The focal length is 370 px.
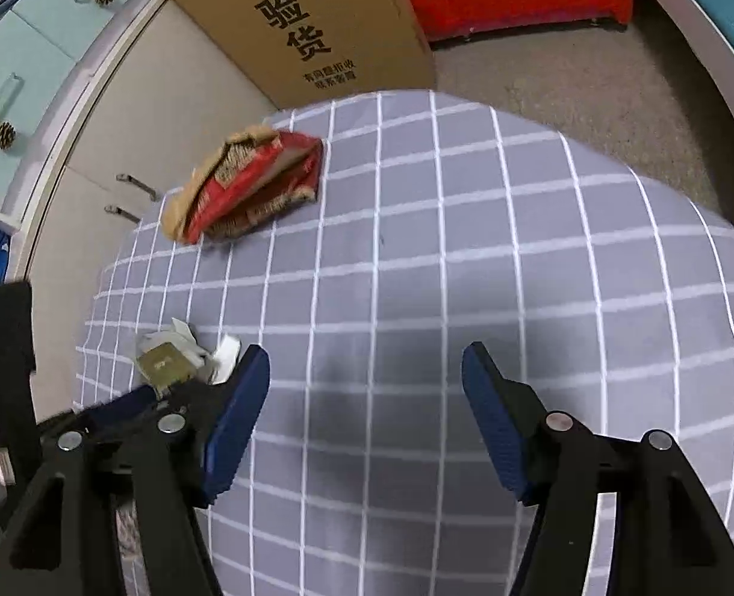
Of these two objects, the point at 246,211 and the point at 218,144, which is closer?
the point at 246,211

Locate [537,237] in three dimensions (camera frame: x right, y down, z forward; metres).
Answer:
(0.086, -0.029, 0.171)

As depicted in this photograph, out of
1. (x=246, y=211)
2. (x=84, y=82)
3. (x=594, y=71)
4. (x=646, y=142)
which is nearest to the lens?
(x=246, y=211)

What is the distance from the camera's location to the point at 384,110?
23.4 centimetres

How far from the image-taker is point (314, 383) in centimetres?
20.4

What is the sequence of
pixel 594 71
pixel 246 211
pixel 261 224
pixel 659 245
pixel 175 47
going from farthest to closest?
pixel 594 71
pixel 175 47
pixel 261 224
pixel 246 211
pixel 659 245

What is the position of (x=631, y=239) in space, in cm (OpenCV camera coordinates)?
(13.1, -2.5, 14.8)

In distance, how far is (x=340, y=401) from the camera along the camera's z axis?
195 millimetres

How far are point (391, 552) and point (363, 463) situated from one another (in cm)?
5.3

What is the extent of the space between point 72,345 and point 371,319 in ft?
1.971

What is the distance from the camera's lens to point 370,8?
0.666m

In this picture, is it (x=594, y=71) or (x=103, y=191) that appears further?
(x=594, y=71)

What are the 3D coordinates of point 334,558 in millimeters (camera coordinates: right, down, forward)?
(-18, 148, 171)

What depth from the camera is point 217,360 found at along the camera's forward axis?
0.234 m

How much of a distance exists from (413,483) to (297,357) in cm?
9.7

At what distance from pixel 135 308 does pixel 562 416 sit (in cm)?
34.4

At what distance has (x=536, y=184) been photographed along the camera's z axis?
0.177 meters

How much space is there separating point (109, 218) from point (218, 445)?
694 millimetres

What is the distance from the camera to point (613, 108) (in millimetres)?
817

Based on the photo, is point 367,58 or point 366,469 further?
point 367,58

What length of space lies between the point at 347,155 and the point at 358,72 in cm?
80.7

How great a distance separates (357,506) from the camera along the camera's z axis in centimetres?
17.5

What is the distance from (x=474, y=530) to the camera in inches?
5.84
